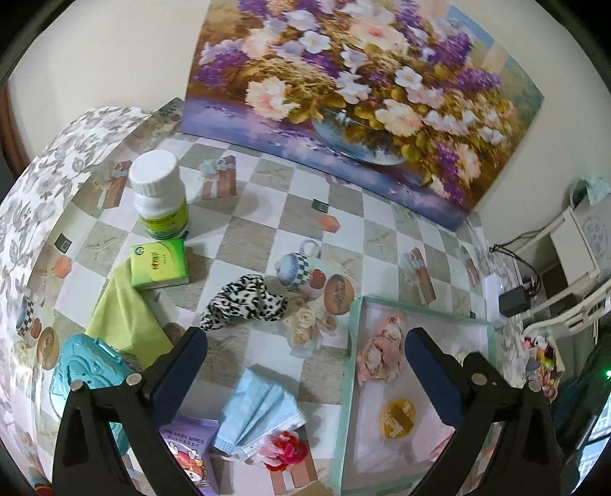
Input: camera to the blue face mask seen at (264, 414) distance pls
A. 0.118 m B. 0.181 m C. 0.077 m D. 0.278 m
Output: B. 0.181 m
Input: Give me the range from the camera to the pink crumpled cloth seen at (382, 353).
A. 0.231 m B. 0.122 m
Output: A. 0.231 m
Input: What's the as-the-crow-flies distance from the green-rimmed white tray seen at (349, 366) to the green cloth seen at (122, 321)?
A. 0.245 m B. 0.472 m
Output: A. 0.245 m
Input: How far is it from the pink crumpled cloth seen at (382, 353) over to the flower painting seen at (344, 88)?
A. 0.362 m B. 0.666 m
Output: A. 0.362 m
